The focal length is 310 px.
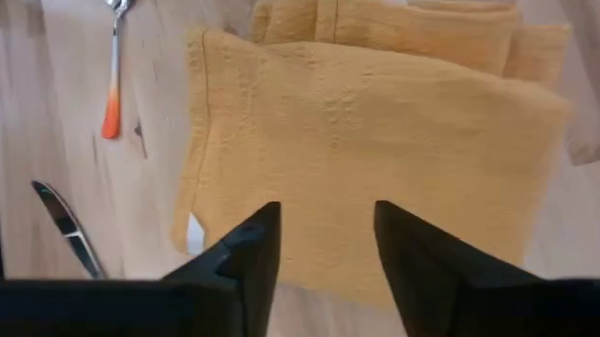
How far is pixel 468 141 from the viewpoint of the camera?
0.161 meters

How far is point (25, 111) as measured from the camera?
31.5cm

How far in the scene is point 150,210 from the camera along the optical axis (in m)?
0.274

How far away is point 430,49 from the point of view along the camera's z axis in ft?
0.610

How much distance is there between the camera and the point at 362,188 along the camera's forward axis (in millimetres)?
189

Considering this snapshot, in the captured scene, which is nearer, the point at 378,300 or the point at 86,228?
the point at 378,300

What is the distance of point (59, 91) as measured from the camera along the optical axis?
11.99 inches

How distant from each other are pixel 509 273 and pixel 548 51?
7.63 inches

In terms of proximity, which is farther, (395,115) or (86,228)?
(86,228)

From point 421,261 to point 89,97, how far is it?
1.085ft

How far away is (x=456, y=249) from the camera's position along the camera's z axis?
0.233ft

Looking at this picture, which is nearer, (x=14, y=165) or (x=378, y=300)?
(x=378, y=300)

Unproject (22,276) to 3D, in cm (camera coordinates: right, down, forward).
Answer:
(-27.5, 10.7, 30.7)

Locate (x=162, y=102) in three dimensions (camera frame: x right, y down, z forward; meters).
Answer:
(-0.121, -0.059, 0.275)

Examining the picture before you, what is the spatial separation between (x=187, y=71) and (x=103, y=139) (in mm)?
137

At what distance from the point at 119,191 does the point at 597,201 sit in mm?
362

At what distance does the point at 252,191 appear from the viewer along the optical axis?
21.0 cm

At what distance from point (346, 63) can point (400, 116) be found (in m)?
0.045

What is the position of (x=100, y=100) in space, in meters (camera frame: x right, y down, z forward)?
(-0.188, -0.064, 0.292)

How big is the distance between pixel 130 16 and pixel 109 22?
0.024m

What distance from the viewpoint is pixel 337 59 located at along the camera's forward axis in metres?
0.191

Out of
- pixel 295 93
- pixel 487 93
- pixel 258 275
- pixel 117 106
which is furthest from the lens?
pixel 117 106

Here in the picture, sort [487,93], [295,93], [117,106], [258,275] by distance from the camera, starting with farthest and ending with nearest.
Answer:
[117,106], [295,93], [487,93], [258,275]
